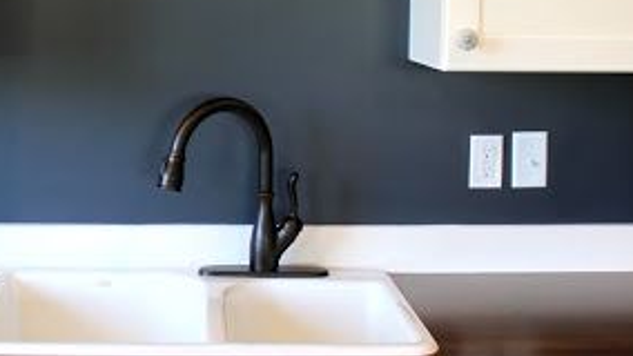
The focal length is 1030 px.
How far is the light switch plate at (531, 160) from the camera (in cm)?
213.9
